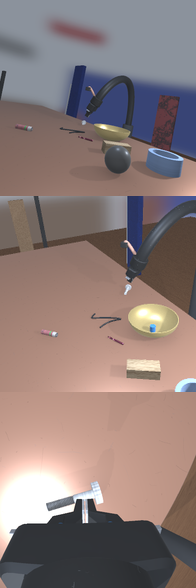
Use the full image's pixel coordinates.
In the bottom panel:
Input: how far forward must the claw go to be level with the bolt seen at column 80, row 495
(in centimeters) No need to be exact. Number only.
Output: 4
